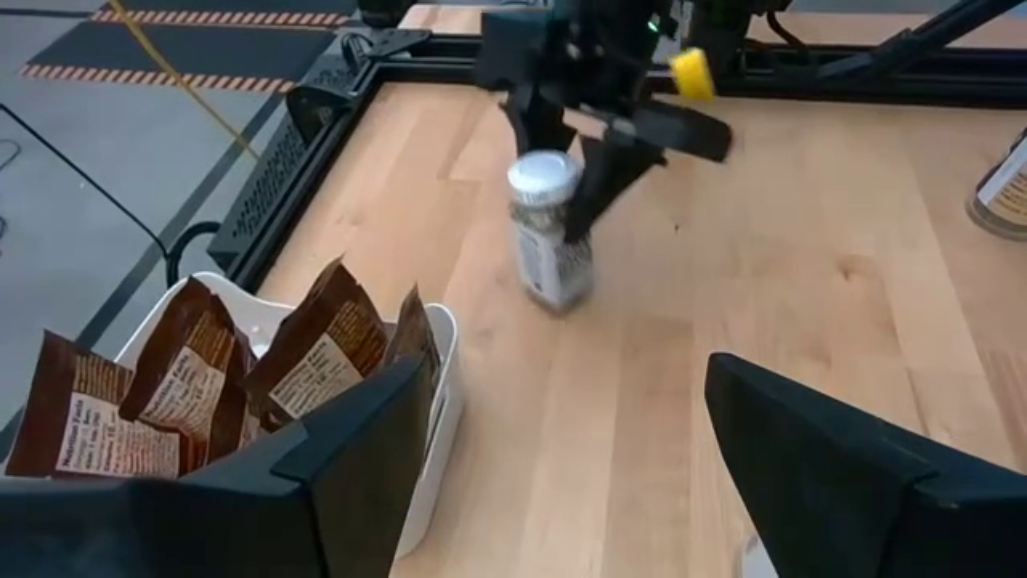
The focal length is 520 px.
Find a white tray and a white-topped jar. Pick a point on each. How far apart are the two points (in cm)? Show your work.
White tray: pixel (259, 313), depth: about 35.7 cm
White-topped jar: pixel (543, 175), depth: about 32.8 cm
Gap across the image: about 21.3 cm
Depth gap = 35.7 - 32.8 = 2.9 cm
Total distance = sqrt(gap across the image^2 + depth gap^2) = sqrt(21.3^2 + 2.9^2) = 21.5 cm
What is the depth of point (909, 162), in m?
0.458
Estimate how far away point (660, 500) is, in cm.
30.8
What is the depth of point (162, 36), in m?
2.391
